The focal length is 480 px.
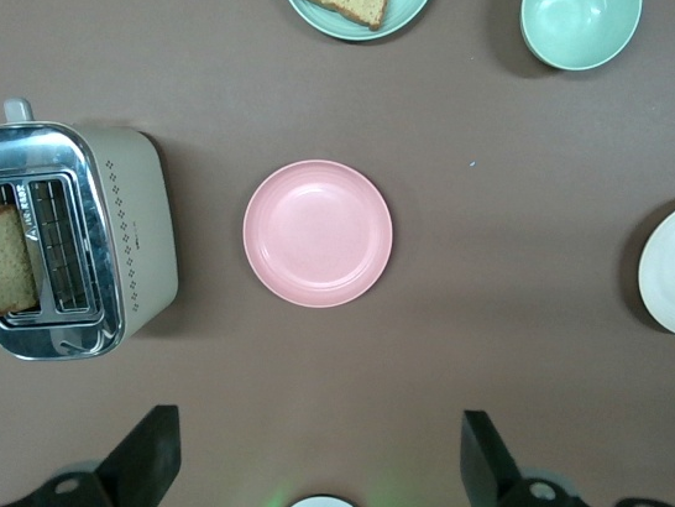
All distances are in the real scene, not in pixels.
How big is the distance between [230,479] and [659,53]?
33.41 inches

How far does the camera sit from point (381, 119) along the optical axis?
0.625 metres

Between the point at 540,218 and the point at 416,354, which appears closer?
the point at 540,218

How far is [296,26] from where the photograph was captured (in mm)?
609

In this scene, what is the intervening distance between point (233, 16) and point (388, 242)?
353mm

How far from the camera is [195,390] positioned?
72.2 centimetres

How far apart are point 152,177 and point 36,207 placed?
0.144 metres

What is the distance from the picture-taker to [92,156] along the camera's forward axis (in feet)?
1.617

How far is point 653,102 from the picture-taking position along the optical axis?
598 millimetres

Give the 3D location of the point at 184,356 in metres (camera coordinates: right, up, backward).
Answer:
(-0.225, -0.153, -0.712)

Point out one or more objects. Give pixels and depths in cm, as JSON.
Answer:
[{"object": "pink plate", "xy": [319, 234], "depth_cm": 65.9}]

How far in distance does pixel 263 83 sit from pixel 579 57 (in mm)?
395

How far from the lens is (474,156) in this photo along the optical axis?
0.627 m

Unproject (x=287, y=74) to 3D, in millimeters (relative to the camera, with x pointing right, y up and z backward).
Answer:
(-65, 231, -622)

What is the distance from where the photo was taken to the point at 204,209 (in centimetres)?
66.6

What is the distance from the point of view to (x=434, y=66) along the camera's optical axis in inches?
23.91

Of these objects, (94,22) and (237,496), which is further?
(237,496)

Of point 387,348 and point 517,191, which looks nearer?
point 517,191
